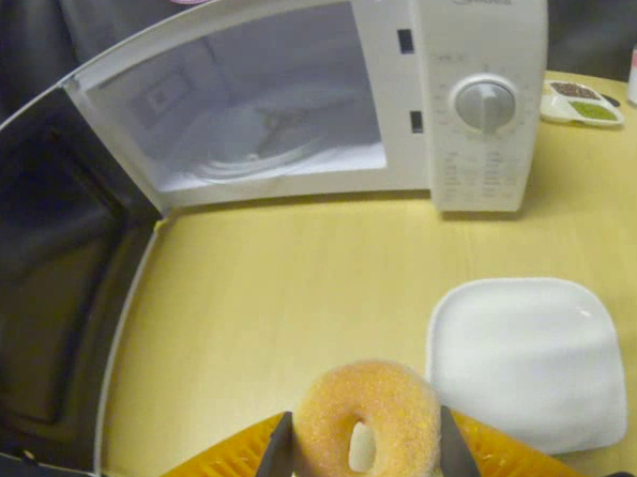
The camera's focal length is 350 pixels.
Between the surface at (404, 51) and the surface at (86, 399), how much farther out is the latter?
Roughly 1.8 in.
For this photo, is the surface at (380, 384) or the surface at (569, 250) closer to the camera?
The surface at (380, 384).
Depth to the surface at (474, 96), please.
Roughly 7.3 in.
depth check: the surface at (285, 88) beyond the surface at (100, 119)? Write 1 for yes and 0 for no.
1
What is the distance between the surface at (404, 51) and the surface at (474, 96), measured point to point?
Roughly 2.5 in.
